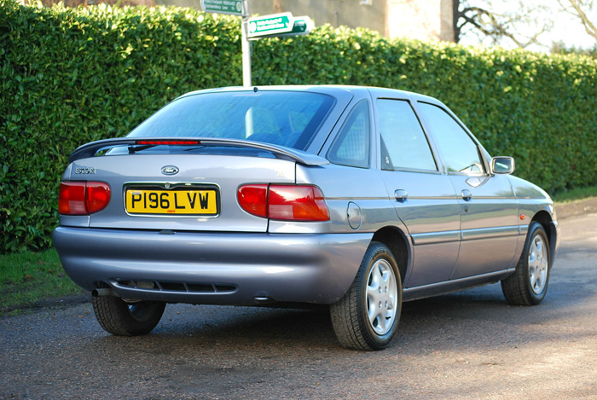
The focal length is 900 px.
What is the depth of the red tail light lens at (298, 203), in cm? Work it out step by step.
Endpoints: (268, 203), (326, 203)
True size ≈ 32.2 cm
Apparent size = 326 − 268 = 58 px
Depth = focal length × true size ÷ apparent size = 900 × 32.2 ÷ 58 = 499.7 cm
